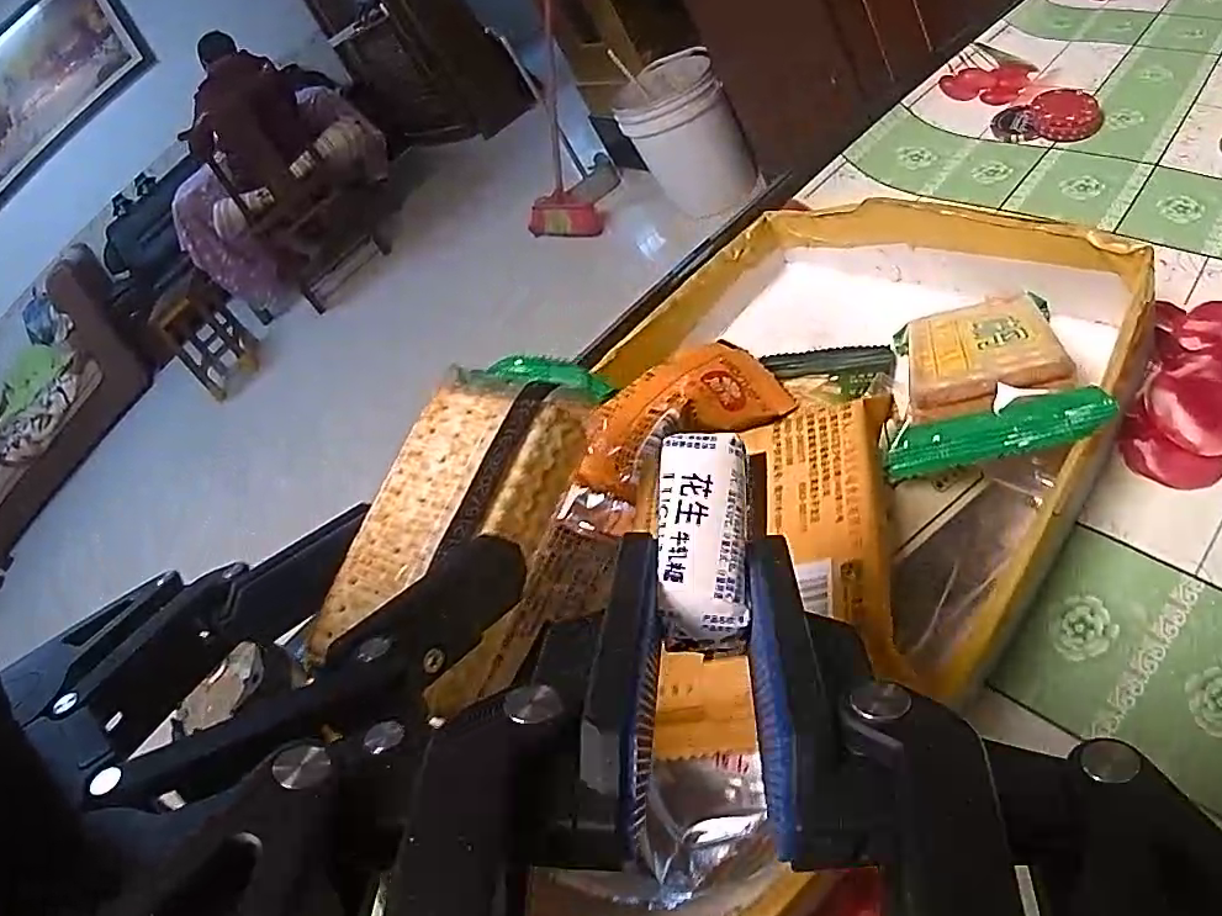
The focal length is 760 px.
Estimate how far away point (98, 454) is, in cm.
322.4
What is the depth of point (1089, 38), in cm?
41.6
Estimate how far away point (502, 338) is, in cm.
206.0
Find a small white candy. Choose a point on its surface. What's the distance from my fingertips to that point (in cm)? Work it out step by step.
Where the fingertips would meet: at (702, 571), depth ~ 12.9 cm
Small white candy: at (704, 530), depth ~ 11.4 cm
Forward = object depth - fingertip depth = 11.4 - 12.9 = -1.5 cm
Right of the fingertips ~ 0.0 cm
Down from the fingertips ~ -1.1 cm
Total distance = sqrt(forward**2 + right**2 + down**2) = sqrt((-1.5)**2 + 0.0**2 + (-1.1)**2) = 1.9 cm
